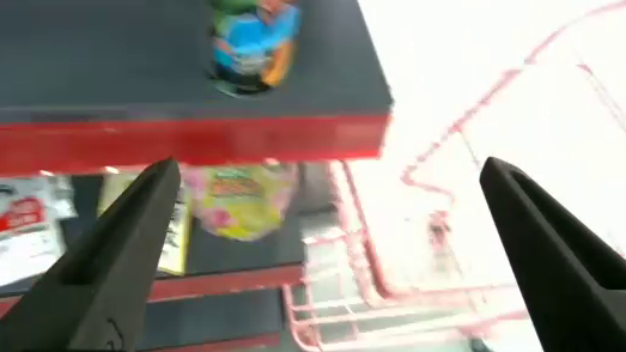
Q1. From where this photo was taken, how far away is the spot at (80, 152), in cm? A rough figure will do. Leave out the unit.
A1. 26

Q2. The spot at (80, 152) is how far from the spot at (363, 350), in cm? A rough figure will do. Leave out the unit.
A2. 105

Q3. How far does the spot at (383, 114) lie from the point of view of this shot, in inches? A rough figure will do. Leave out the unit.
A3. 12

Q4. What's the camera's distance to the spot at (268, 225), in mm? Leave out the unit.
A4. 654

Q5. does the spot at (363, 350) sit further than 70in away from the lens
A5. no

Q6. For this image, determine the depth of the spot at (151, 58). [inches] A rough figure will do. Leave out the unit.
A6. 11

